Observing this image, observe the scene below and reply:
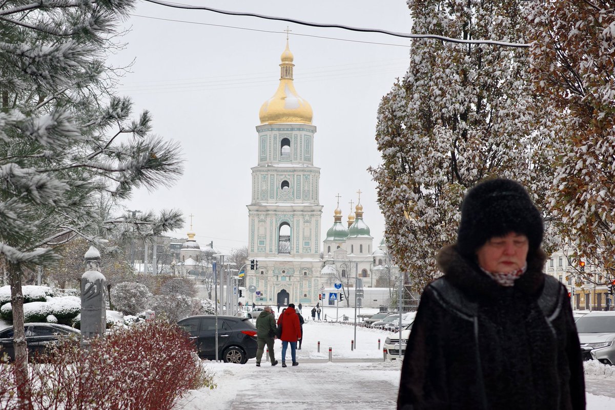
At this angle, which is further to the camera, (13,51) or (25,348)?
(25,348)

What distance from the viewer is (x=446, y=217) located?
16734mm

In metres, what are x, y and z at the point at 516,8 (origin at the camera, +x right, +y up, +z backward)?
(4.40, 4.13, -17.59)

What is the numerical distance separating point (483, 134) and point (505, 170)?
33.6 inches

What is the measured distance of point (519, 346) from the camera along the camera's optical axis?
347cm

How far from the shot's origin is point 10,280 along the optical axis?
12.9 metres

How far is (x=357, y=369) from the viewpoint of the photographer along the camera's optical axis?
1859 centimetres

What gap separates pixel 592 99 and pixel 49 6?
6.33m

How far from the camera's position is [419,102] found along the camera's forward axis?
1733 centimetres

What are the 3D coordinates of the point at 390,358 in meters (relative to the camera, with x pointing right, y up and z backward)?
(2.30, -4.24, -23.08)

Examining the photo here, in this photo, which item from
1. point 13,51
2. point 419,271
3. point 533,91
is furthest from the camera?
point 419,271

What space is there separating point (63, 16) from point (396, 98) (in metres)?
10.4

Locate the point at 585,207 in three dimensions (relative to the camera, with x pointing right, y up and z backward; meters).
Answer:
(3.26, -0.03, -9.80)

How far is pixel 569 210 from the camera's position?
33.3ft

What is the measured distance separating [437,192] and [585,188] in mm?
7853

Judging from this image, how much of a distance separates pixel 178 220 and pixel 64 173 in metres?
1.40

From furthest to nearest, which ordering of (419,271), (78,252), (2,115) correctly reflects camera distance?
(78,252) > (419,271) > (2,115)

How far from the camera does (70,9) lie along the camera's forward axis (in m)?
8.92

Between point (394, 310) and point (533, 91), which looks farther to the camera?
point (394, 310)

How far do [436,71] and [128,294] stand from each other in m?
24.9

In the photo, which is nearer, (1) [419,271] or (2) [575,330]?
(2) [575,330]

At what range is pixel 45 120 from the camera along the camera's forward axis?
18.3ft

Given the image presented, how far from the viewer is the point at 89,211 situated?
10586 millimetres
